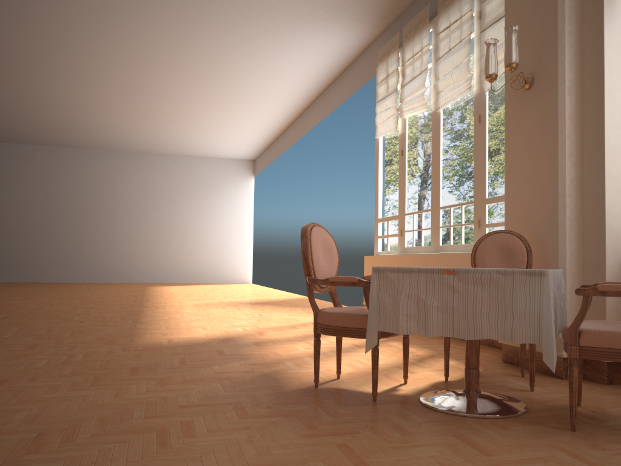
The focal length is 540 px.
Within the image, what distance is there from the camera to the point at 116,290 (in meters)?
12.0

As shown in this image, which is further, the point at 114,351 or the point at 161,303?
the point at 161,303

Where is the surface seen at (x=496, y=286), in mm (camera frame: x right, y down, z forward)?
(791, 201, 2289)

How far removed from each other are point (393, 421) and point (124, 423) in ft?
3.79

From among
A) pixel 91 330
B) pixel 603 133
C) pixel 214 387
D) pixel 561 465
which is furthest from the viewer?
pixel 91 330

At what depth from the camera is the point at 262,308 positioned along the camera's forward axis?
8.04 meters

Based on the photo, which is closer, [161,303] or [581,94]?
[581,94]

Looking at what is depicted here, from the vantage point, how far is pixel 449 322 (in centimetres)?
238

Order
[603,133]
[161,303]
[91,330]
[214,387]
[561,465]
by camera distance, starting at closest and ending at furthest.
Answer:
1. [561,465]
2. [214,387]
3. [603,133]
4. [91,330]
5. [161,303]

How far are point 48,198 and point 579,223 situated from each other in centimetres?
1553

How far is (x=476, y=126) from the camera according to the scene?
515 centimetres

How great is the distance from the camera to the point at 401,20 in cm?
706

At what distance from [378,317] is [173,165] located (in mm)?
15163

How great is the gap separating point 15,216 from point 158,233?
13.1ft

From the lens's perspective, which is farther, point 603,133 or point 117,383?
point 603,133

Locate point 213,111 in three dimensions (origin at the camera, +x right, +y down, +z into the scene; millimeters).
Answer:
(-2134, -2827, 11865)

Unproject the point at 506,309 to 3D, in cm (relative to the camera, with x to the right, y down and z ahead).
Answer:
(83, 29, 227)

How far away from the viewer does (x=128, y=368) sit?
135 inches

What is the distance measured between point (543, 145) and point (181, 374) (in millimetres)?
2734

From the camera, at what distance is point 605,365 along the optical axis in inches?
125

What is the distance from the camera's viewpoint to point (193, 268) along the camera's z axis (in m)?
16.8

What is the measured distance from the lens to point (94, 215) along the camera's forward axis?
52.7 feet

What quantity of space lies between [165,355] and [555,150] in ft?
9.87
